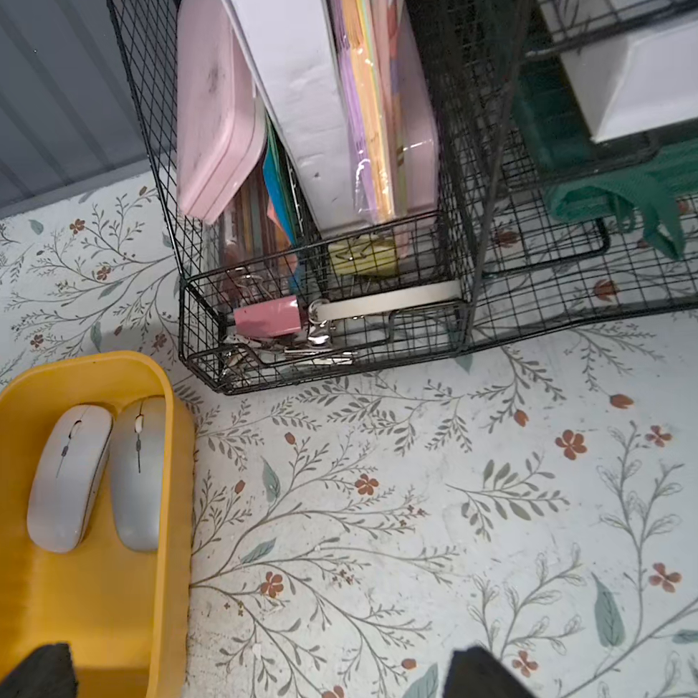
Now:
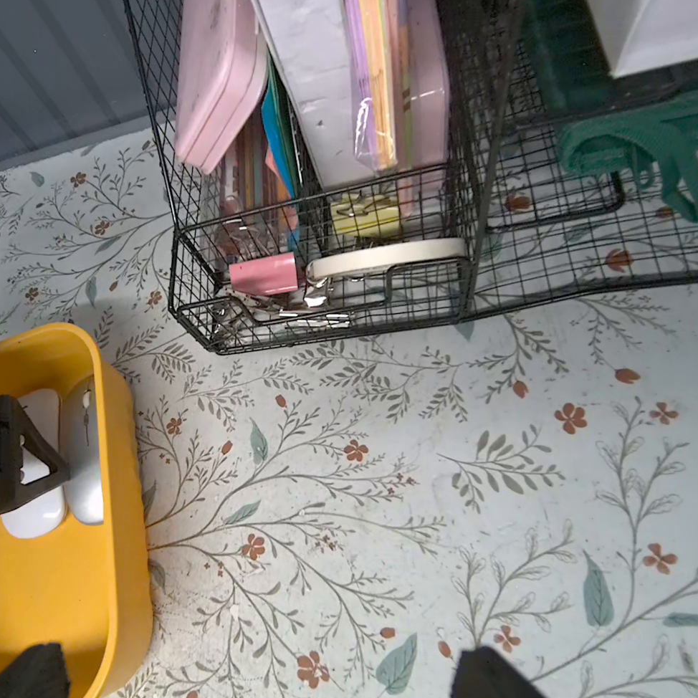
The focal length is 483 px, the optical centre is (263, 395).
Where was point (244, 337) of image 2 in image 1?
[251, 377]
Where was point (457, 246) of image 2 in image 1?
[454, 290]
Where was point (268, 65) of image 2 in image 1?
[267, 127]
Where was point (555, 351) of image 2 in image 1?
[551, 380]
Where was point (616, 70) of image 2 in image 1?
[597, 136]
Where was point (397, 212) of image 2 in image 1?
[393, 253]
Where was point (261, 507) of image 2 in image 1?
[278, 545]
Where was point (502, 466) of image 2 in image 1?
[508, 494]
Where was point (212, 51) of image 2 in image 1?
[212, 114]
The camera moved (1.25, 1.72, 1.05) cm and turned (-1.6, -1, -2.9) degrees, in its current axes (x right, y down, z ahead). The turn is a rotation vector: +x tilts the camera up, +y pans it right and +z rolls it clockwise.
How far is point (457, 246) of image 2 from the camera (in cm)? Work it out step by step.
Match in image 1: (454, 290)
Lens distortion: small, but non-square pixels can throw off triangulation
Depth ≈ 27.1 cm
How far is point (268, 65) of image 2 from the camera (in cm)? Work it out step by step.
Match in image 1: (267, 127)
Lens distortion: small, but non-square pixels can throw off triangulation
Depth ≈ 26.6 cm
